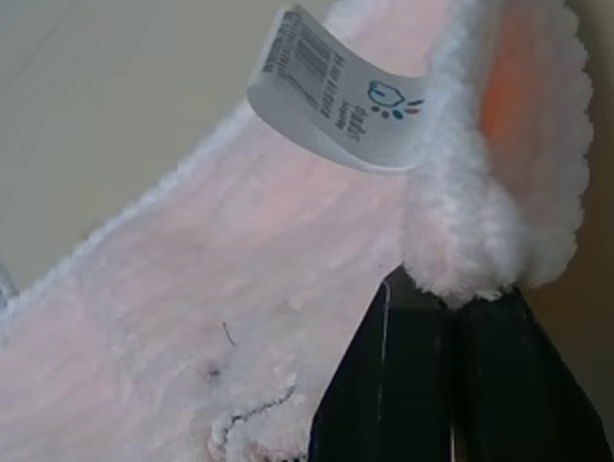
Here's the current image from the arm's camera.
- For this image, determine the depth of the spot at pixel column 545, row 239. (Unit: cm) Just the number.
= 11.8
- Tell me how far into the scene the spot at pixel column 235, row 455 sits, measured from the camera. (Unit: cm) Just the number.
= 16.8
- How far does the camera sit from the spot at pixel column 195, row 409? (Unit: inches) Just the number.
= 7.5
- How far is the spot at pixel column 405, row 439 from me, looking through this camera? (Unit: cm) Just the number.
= 8.4
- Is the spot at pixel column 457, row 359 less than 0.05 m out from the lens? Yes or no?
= no
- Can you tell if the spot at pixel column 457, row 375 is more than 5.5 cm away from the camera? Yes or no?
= yes
